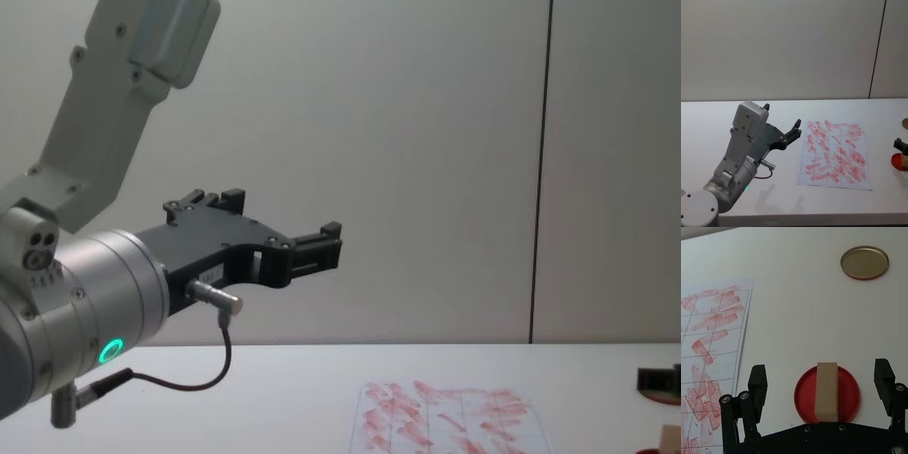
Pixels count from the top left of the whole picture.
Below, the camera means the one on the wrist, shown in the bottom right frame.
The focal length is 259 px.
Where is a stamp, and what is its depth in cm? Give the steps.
Pixel: (826, 389)
Opposite edges: (816, 391), (837, 391)
Size in the image = 837 − 816 = 21 px
True size ≈ 1.9 cm
Depth = focal length × true size ÷ size in the image = 259 × 1.9 ÷ 21 = 23.4 cm
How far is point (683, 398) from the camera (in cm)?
28.1
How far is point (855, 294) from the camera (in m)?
0.341
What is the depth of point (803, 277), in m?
0.370
